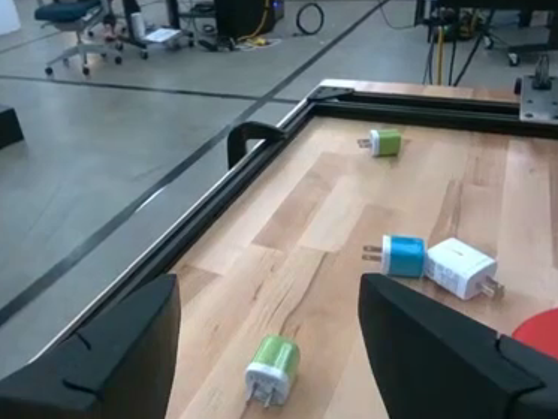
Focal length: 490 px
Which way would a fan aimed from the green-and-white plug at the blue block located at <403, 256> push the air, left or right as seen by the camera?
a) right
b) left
a
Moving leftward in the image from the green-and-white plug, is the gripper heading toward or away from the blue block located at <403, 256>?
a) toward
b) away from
b
